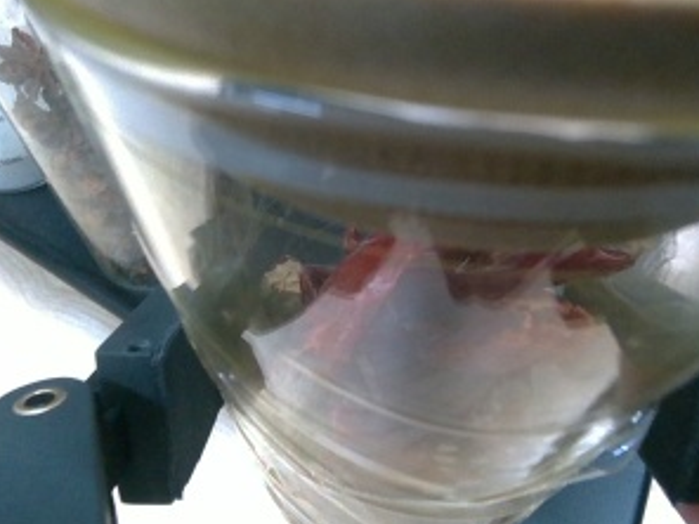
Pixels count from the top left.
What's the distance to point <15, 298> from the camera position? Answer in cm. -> I'd say 23.0 centimetres.
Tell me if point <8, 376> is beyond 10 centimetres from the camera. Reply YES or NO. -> YES
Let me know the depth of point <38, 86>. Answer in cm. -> It's roughly 16.7 centimetres from the lens.
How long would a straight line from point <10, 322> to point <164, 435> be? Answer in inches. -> It comes to 7.5 inches.
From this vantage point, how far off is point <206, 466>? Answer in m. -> I'd estimate 0.188 metres.
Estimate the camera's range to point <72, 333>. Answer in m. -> About 0.220 metres from the camera.
